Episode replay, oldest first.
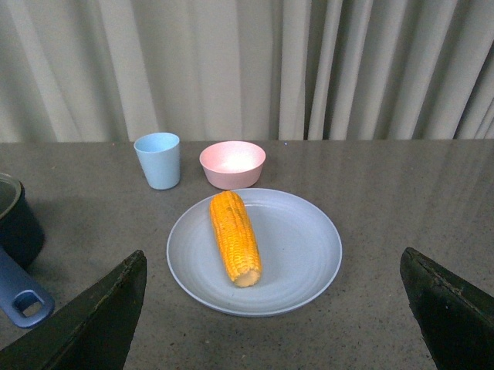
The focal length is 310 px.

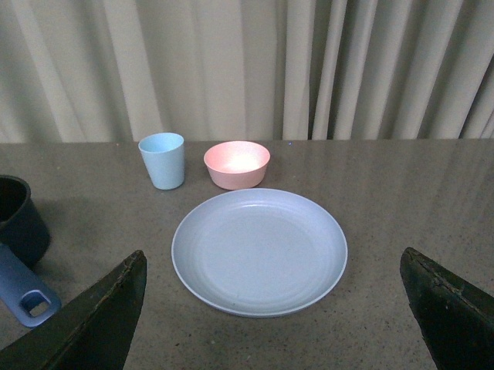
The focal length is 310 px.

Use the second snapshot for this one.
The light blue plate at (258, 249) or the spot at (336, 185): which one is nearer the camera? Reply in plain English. Weighing the light blue plate at (258, 249) against the spot at (336, 185) for camera distance, the nearer is the light blue plate at (258, 249).
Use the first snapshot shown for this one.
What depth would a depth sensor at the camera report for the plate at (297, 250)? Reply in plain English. Measured from the camera, the plate at (297, 250) is 40.9 cm away.
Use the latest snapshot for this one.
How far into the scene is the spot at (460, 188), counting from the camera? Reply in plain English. The camera is separated from the spot at (460, 188) by 53.7 cm.
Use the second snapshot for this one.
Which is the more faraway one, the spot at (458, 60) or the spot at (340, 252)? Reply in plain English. Of the two, the spot at (458, 60) and the spot at (340, 252), the farther is the spot at (458, 60).
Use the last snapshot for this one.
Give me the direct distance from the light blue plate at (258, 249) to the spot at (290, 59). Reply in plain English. The spot at (290, 59) lies at a distance from the light blue plate at (258, 249) of about 39.6 cm.
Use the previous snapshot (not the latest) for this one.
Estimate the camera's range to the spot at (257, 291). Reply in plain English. The range from the camera to the spot at (257, 291) is 35.5 cm.
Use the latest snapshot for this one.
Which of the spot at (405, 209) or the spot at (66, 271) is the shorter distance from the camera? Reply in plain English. Measured from the camera, the closer of the spot at (405, 209) and the spot at (66, 271) is the spot at (66, 271).
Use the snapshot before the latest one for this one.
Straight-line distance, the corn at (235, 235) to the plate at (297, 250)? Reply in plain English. distance from the corn at (235, 235) to the plate at (297, 250) is roughly 9.2 cm
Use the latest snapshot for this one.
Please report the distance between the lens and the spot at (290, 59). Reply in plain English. In camera coordinates, the spot at (290, 59) has a depth of 60.3 cm.
